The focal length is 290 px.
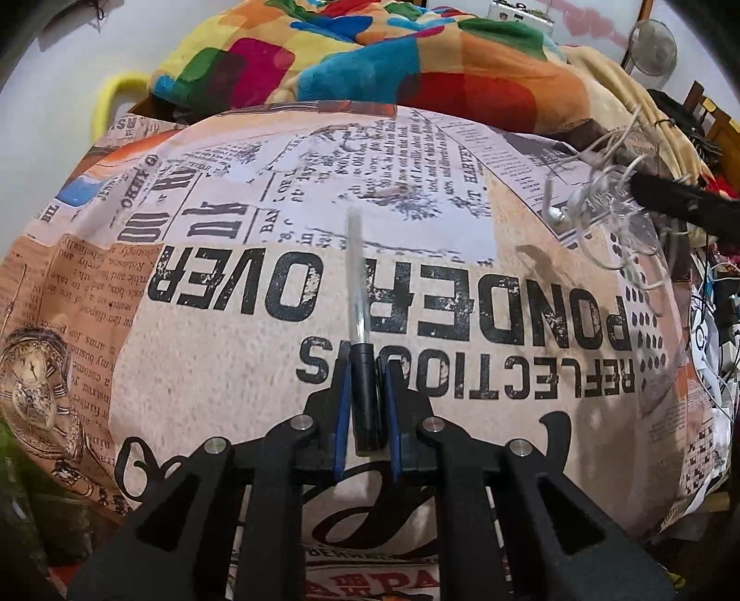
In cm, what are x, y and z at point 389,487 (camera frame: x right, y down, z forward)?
(0.8, 8.3, 10.4)

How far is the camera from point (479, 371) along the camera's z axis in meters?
0.126

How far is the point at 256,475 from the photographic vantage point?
5.6cm

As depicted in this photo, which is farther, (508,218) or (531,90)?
(531,90)

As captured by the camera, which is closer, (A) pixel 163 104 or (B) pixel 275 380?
(B) pixel 275 380

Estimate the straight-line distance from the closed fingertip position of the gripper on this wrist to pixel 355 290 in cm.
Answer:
4.1

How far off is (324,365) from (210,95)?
50.8 centimetres

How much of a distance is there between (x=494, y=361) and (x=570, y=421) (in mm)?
59

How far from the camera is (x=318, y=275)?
147 mm

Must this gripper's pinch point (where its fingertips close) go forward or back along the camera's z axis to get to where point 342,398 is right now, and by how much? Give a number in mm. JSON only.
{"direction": "back", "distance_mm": 39}

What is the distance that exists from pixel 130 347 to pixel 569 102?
49.9 centimetres

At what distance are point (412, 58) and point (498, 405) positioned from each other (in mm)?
363

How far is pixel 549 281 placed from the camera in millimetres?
148

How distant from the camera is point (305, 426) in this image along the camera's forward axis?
0.249ft

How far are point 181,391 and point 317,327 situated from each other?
0.268 feet

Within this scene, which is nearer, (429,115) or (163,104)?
(429,115)

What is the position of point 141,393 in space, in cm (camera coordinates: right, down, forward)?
(-12.9, 5.4, 11.5)

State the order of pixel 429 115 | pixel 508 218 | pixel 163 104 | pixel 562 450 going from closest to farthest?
pixel 562 450 < pixel 508 218 < pixel 429 115 < pixel 163 104

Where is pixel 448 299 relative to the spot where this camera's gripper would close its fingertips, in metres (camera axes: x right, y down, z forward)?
(0.040, -0.034, 0.011)

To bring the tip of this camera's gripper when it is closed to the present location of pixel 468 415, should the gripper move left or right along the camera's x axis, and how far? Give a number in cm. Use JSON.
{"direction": "right", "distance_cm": 4.5}

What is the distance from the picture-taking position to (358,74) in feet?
0.895

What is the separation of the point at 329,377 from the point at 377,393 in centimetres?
2.4

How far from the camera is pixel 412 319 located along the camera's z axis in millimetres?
137

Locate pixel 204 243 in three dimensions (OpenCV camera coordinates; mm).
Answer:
(-106, -35, 158)

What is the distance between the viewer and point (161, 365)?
0.123 m

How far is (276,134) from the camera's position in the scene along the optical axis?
8.30 inches

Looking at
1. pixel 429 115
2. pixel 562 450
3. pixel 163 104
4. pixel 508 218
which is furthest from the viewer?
pixel 163 104
